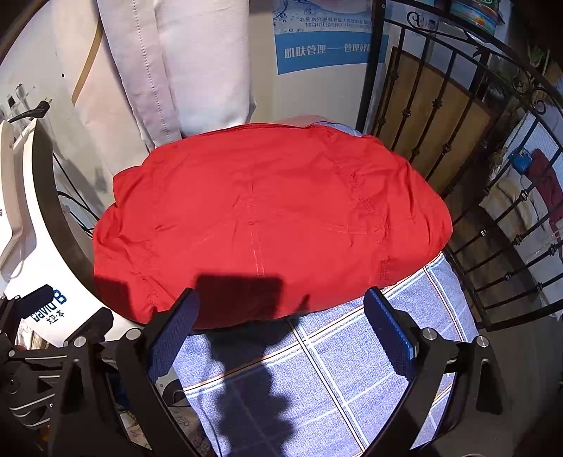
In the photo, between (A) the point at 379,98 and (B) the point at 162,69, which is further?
(A) the point at 379,98

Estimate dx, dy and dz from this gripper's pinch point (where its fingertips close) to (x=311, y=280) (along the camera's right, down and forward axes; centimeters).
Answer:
(3.4, 2.0, 10.3)

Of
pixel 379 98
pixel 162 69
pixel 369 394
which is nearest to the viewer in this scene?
pixel 162 69

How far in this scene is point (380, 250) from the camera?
0.241 m

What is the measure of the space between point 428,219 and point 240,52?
377 mm

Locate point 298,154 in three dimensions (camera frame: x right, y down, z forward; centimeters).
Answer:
(2.6, -10.4, 28.9)

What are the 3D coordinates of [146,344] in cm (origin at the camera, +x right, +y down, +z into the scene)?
(-5.0, 4.3, 6.1)

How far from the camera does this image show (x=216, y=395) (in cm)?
31.8

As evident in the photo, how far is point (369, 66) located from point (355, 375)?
3.652 feet

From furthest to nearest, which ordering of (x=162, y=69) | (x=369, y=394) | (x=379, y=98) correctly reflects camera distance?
(x=379, y=98) > (x=369, y=394) > (x=162, y=69)

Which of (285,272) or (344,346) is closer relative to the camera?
(285,272)

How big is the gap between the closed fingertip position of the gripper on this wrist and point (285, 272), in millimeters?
103

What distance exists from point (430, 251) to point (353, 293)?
0.129 meters

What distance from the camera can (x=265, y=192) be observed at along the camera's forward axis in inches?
10.10

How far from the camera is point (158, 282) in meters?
0.230

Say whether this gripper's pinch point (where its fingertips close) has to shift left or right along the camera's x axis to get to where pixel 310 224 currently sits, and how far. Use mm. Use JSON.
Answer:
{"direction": "right", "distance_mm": 34}

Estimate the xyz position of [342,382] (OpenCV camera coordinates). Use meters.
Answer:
(0.125, 0.306, 0.338)

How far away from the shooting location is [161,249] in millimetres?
235

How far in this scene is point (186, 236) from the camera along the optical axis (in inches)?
9.36

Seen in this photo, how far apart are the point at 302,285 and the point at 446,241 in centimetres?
22.9

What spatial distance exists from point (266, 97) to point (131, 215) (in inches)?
25.67

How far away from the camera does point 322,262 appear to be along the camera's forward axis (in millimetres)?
234

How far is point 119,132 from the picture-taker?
0.316m

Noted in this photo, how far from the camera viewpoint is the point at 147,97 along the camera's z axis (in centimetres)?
26.1

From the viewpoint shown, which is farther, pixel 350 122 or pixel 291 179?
pixel 350 122

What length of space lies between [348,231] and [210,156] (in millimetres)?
204

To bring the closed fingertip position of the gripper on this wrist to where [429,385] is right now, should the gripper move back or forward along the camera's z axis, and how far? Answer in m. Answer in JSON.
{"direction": "back", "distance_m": 0.089}
